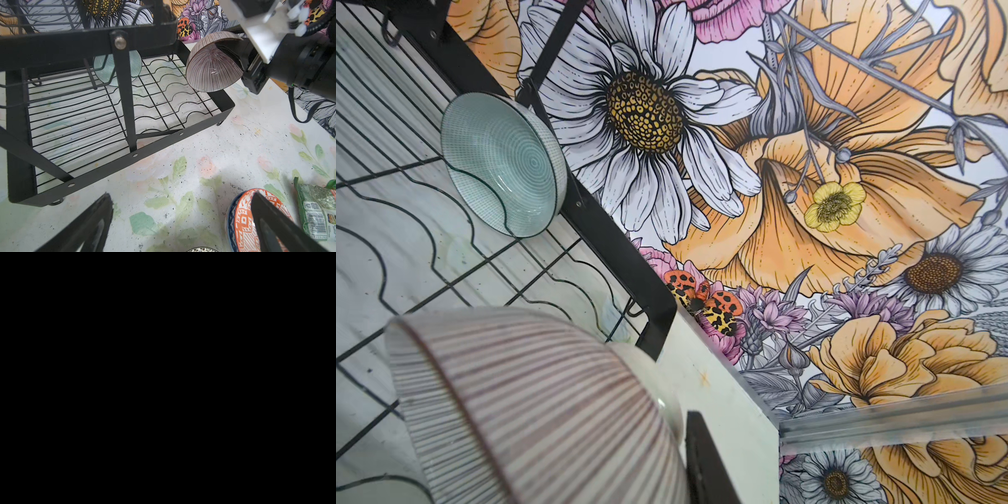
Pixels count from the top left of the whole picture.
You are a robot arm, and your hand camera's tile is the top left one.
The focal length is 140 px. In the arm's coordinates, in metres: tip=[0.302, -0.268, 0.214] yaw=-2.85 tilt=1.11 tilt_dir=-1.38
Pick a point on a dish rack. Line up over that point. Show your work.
Dish rack: at (116, 163)
Where the gripper would land: (159, 221)
Error right in the image ≈ -0.081 m
Error up in the image ≈ 0.072 m
Image right, in the arm's axes = (cos(yaw), sin(yaw)) = (cos(-2.85), sin(-2.85)) = (-0.958, -0.287)
Image up, in the arm's axes = (-sin(yaw), cos(yaw)) = (0.287, -0.958)
Move = error right × image right + error up × image up = -0.081 × (-0.958, -0.287) + 0.072 × (0.287, -0.958) = (0.098, -0.046) m
Target = tip + move = (0.302, -0.268) + (0.098, -0.046) = (0.400, -0.314) m
Length of the move = √(0.098² + (-0.046)²) = 0.108 m
Lined up to begin with (within 0.02 m)? 0.108 ≥ 0.02, so no
